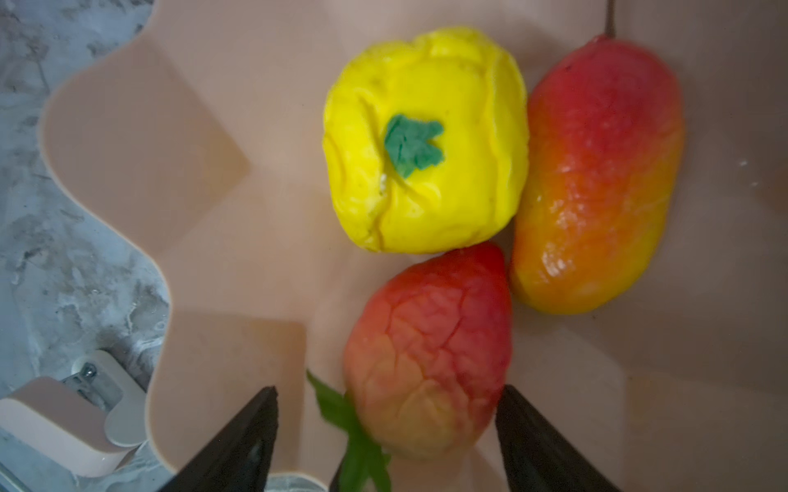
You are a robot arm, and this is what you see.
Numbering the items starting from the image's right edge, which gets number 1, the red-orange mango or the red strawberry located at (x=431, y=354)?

the red-orange mango

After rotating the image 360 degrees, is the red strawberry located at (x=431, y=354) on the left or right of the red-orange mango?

left

